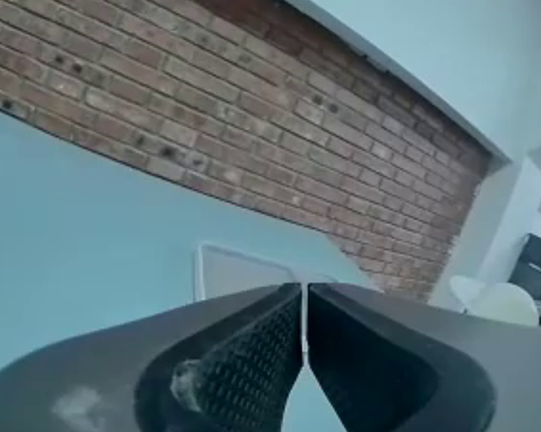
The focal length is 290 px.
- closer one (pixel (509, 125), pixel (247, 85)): Pixel (247, 85)
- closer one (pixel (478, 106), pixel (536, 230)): Pixel (478, 106)
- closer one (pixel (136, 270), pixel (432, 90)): Pixel (136, 270)
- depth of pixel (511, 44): 95.4 centimeters
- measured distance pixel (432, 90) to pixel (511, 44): 65.4 centimeters
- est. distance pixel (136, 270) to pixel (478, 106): 135.8 centimeters
